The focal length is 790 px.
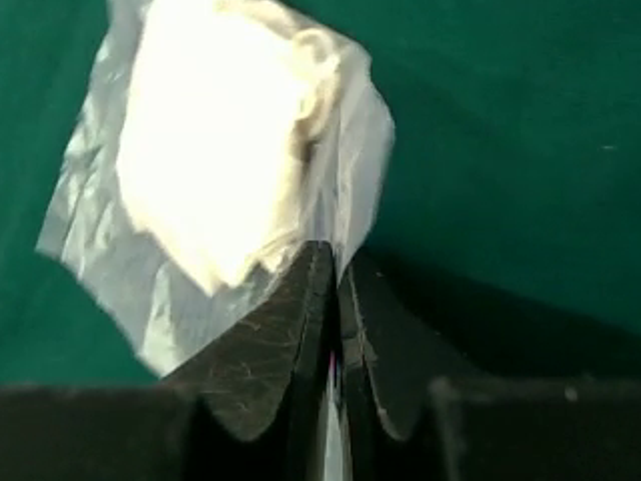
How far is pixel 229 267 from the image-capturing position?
17.3cm

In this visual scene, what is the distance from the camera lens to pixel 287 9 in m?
0.162

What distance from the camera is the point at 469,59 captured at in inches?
5.11

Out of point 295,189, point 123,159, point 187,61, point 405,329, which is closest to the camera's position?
point 405,329

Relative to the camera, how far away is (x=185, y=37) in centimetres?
18.3

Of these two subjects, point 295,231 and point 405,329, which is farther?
point 295,231

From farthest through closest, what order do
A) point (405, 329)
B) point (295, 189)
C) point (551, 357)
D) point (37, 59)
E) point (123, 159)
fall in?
point (37, 59), point (123, 159), point (295, 189), point (551, 357), point (405, 329)

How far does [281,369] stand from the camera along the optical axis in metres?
0.087

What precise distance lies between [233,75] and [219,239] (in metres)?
0.036

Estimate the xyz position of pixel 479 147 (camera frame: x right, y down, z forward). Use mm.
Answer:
(26, -16, 129)

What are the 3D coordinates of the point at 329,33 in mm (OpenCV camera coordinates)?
(2, -41, 152)

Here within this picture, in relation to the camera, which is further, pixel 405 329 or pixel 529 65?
pixel 529 65

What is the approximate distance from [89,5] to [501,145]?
0.506 feet

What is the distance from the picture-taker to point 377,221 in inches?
5.80

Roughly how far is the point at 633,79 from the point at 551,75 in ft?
0.044

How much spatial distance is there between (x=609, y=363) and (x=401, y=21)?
6.9 centimetres

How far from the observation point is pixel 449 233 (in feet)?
0.443

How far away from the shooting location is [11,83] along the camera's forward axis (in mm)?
276

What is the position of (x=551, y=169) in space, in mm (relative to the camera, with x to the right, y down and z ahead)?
(35, -11, 119)

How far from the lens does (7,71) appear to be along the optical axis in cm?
27.9

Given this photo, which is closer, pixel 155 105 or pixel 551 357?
pixel 551 357

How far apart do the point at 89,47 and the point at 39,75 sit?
37 mm
